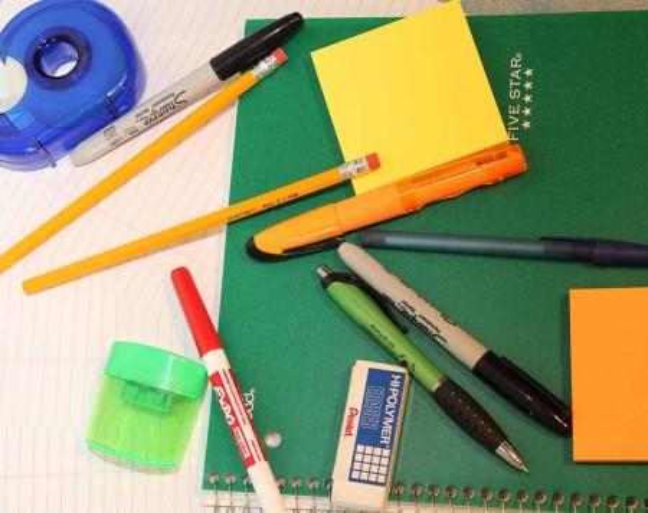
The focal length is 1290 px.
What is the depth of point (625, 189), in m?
0.601
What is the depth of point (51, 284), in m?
0.628
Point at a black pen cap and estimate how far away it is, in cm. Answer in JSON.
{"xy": [255, 46], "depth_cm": 63.6}
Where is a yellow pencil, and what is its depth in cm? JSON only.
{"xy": [202, 225], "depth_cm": 62.1}
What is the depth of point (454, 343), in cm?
58.6
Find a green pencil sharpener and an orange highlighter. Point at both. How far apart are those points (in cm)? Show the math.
Green pencil sharpener: pixel (146, 405), depth ~ 60.0 cm
Orange highlighter: pixel (386, 202), depth ~ 60.5 cm
Difference in the image plane ~ 14.6 cm
Depth difference = 60.5 - 60.0 = 0.5 cm
Straight-line distance = sqrt(difference in the image plane**2 + depth difference**2) = sqrt(14.6**2 + 0.5**2) = 14.6 cm
